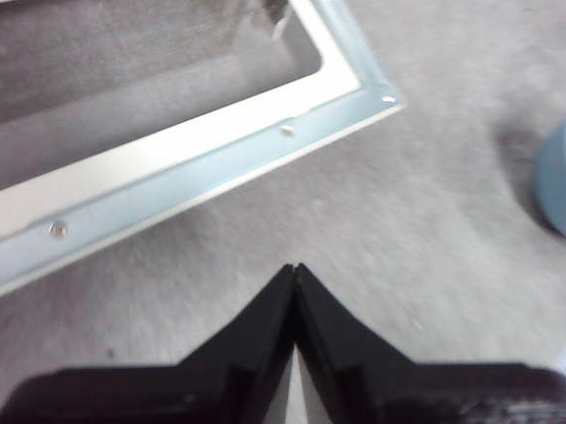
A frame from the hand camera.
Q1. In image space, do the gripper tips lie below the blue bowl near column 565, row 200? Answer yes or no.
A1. yes

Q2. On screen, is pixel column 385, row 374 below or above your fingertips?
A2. below

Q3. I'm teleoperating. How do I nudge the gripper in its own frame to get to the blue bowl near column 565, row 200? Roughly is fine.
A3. right 20 cm / down 5 cm / forward 20 cm

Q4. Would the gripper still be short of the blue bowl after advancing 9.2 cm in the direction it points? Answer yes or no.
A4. yes

